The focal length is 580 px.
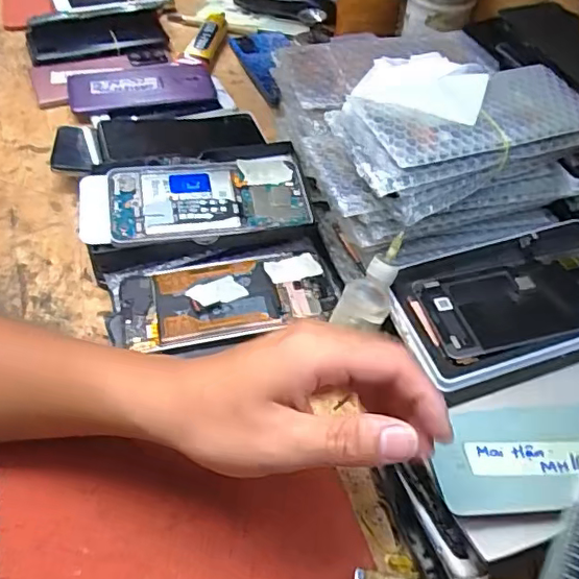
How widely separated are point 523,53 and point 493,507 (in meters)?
0.376

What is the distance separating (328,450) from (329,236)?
0.855 feet

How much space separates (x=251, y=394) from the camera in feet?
0.881

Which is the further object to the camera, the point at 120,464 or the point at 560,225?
the point at 560,225

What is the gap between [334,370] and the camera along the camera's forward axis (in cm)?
27.0

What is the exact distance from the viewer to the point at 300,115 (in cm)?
45.6

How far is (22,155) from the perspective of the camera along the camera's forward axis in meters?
0.559

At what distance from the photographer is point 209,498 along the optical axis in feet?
1.174

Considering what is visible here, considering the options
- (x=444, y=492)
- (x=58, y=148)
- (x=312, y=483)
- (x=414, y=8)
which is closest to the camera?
(x=444, y=492)

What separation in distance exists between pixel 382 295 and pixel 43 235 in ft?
0.961

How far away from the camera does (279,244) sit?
1.545 feet

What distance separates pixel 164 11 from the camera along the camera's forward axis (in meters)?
0.755

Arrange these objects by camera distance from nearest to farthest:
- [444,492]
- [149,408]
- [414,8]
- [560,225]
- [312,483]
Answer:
1. [149,408]
2. [444,492]
3. [312,483]
4. [560,225]
5. [414,8]

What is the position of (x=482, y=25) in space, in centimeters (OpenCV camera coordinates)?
(18.3, -25.0, 53.8)

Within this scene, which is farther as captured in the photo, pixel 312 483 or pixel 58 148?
pixel 58 148

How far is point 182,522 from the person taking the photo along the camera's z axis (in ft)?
1.146

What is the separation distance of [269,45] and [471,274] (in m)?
0.455

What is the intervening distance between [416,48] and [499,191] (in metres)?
0.160

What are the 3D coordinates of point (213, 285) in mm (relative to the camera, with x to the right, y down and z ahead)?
(-57, -4, 442)

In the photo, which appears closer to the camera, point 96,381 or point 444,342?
point 96,381

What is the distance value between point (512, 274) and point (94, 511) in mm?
324

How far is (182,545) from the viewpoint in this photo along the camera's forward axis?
342 millimetres

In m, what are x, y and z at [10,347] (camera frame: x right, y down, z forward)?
(-0.163, 0.033, 0.343)
